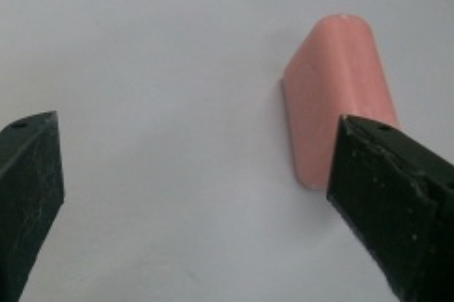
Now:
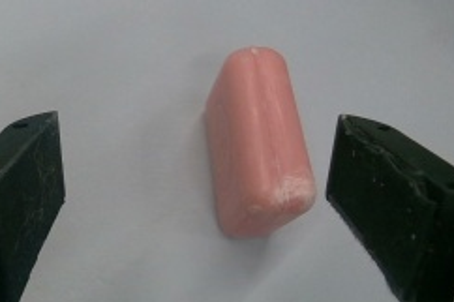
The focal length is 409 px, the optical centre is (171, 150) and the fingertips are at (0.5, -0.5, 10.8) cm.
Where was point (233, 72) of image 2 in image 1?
[324, 34]
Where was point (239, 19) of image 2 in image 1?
[310, 3]
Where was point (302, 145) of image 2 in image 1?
[389, 98]
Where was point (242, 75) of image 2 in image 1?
[333, 37]
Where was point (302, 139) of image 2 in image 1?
[388, 94]
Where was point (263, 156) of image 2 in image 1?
[356, 103]
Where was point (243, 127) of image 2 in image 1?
[335, 80]
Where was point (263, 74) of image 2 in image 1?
[353, 37]
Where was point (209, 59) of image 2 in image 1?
[283, 34]
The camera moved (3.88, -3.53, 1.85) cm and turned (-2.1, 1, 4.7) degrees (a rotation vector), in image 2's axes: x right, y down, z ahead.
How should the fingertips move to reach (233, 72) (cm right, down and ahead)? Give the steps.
In image 1: (324, 34)
Lens distortion: small
Without the rotation = (324, 34) rotated by (2.1, -1, -4.7) degrees = (307, 6)
Disparity in x = 307 - 233 = 74 px
Pixels from centre = 307 - 171 = 136 px
Depth = (focal length · move right - pixels from centre · move ahead) / disparity = (409 · 3.88 - 136 · 1.85) / 74 = (1586.92 - 251.6) / 74 = 1335.32 / 74 = 18.0 cm
Right of the camera = (x - centre x) · depth / focal length = (233 - 171) · 18.0 / 409 = 2.7 cm
Down from the camera = (y - centre y) · depth / focal length = (72 - 150) · 18.0 / 409 = -3.4 cm
From the fingertips = (right, down, depth) - fingertips = (2.7, -3.4, 18.0) - (0.5, -0.5, 10.8) = (2.2, -2.9, 7.2) cm
Between the fingers? no
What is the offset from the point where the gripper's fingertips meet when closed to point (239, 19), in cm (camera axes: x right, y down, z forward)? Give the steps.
In image 1: (310, 3)
Lens distortion: small
Without the rotation = (310, 3) rotated by (2.1, -1, -4.7) degrees = (291, -24)
Disparity in x = 291 - 239 = 52 px
Pixels from centre = 291 - 171 = 120 px
Depth = (focal length · move right - pixels from centre · move ahead) / disparity = (409 · 3.88 - 120 · 1.85) / 52 = (1586.92 - 222) / 52 = 1364.92 / 52 = 26.2 cm
Right of the camera = (x - centre x) · depth / focal length = (239 - 171) · 26.2 / 409 = 4.4 cm
Down from the camera = (y - centre y) · depth / focal length = (19 - 150) · 26.2 / 409 = -8.4 cm
From the fingertips = (right, down, depth) - fingertips = (4.4, -8.4, 26.2) - (0.5, -0.5, 10.8) = (3.9, -7.9, 15.4) cm
Between the fingers? no
